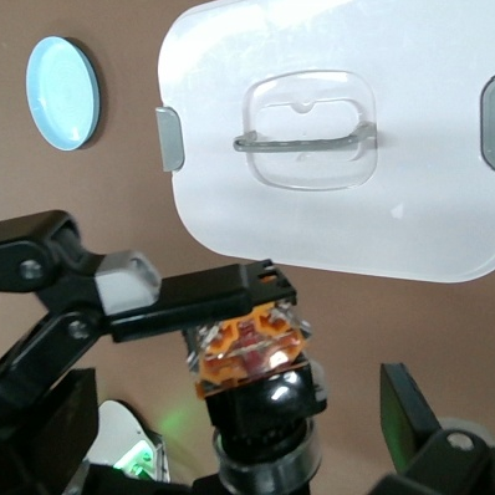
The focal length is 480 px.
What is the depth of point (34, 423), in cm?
11.6
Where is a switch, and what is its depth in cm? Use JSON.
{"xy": [249, 348], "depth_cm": 15.8}
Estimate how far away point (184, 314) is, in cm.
15.3
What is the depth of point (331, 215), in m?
0.39
